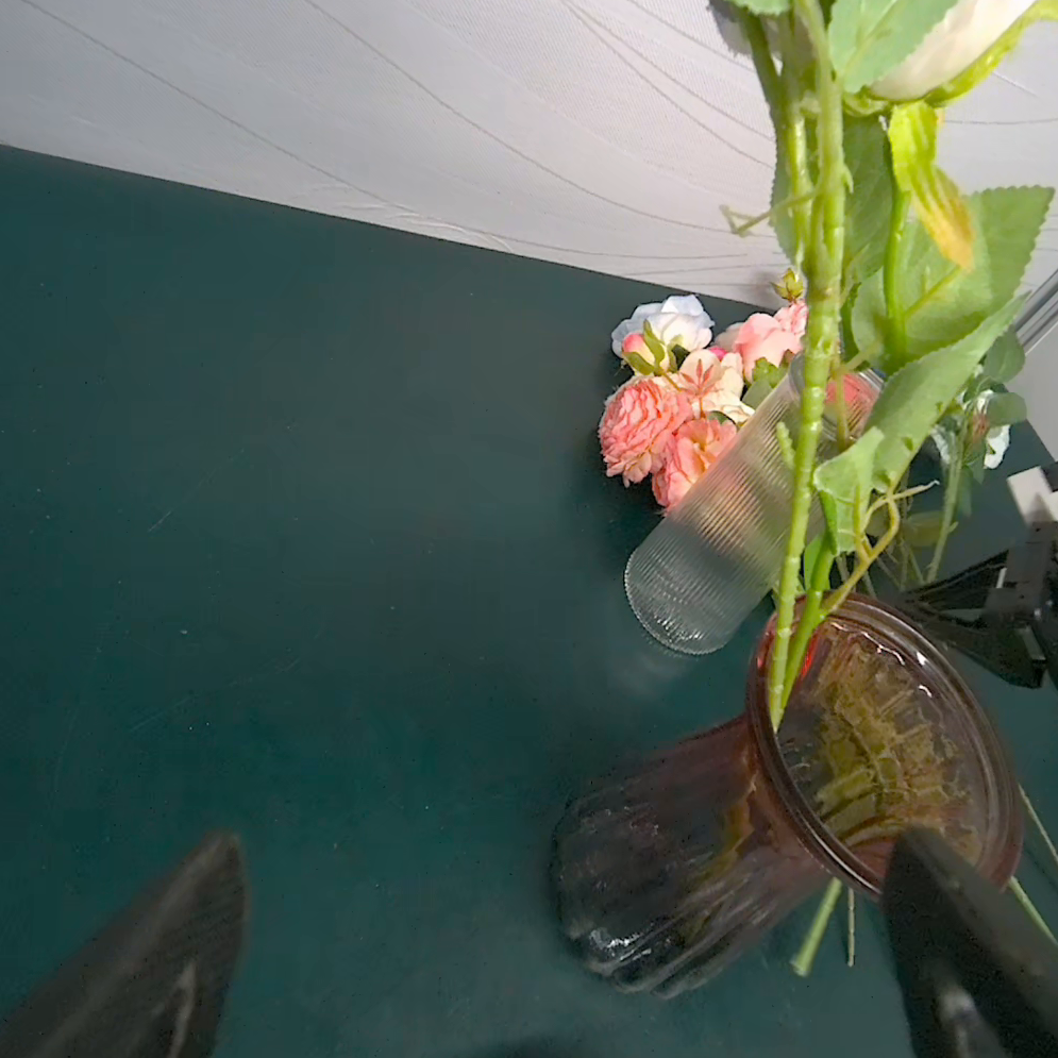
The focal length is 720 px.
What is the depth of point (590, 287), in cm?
68.7
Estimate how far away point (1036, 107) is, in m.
0.672
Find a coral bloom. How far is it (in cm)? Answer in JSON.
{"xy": [648, 407], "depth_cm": 50.4}
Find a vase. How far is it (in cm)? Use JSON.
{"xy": [704, 837], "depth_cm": 27.1}
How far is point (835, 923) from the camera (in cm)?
40.7
